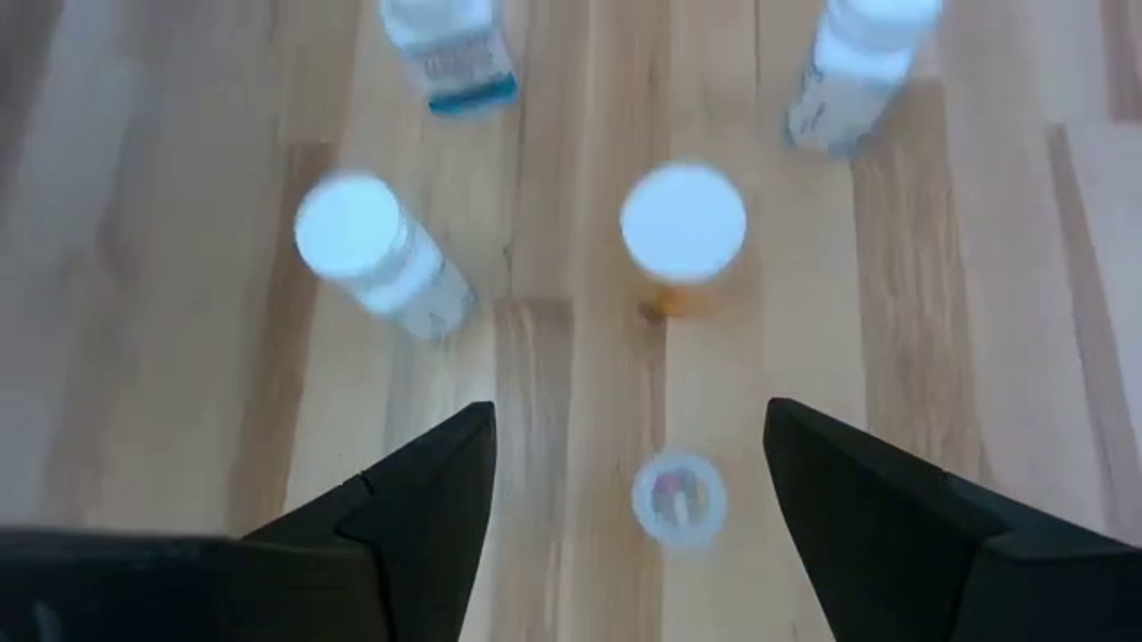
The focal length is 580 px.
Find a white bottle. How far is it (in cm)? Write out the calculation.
Pixel: (366, 246)
Endpoints: (348, 291), (421, 226)
Span in pixels = sqrt((421 - 348)^2 + (291 - 226)^2) = 98 px
Actual span: about 3.6 cm
Depth = focal length * actual span / span in pixels = 580 * 3.6 / 98 = 21.3 cm
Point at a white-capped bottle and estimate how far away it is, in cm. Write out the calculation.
Pixel: (446, 34)
Endpoints: (405, 61), (504, 37)
Span in pixels = sqrt((504 - 405)^2 + (61 - 37)^2) = 102 px
Actual span: about 4.6 cm
Depth = focal length * actual span / span in pixels = 580 * 4.6 / 102 = 26.2 cm
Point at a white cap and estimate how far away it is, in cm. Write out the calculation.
Pixel: (684, 207)
Endpoints: (621, 223), (746, 223)
Span in pixels = 746 - 621 = 125 px
Actual span: about 4.5 cm
Depth = focal length * actual span / span in pixels = 580 * 4.5 / 125 = 20.9 cm
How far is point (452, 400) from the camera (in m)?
0.273
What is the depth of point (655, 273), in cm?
21.1
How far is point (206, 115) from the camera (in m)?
0.326
